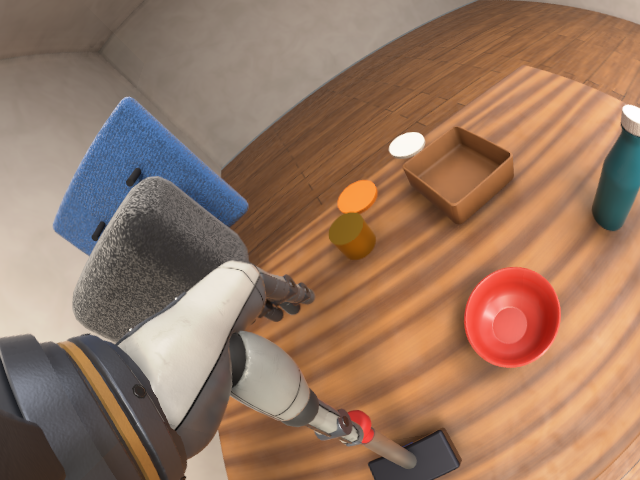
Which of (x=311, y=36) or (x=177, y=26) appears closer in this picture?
(x=177, y=26)

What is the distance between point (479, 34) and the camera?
6.928 feet

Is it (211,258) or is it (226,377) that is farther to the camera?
(211,258)

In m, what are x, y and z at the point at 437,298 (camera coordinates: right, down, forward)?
(0.157, 0.078, 0.318)

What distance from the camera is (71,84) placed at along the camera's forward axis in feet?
4.610

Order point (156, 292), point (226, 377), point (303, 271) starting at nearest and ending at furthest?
point (226, 377) < point (156, 292) < point (303, 271)

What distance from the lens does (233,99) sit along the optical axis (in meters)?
3.431

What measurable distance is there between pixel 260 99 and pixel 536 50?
3.742 metres

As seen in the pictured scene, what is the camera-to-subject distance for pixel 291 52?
127.12 inches

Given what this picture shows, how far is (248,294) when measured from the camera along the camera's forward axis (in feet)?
0.375

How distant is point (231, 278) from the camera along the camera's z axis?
0.374 feet

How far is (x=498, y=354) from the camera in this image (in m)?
0.220

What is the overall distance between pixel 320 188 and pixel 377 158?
502 mm

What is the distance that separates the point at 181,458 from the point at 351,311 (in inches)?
13.81

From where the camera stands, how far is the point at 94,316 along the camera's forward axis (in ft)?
1.209

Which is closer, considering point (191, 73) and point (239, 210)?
point (239, 210)

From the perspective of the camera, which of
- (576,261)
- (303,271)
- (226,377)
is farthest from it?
(303,271)

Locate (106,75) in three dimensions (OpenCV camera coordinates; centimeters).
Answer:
(-280.8, -216.4, 210.7)

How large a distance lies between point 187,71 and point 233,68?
699 mm

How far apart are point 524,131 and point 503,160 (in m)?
0.124

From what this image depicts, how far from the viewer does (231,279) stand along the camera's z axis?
0.372ft

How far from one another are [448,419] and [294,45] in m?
4.344

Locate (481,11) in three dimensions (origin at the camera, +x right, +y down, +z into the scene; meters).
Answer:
(2.693, -3.811, 2.530)
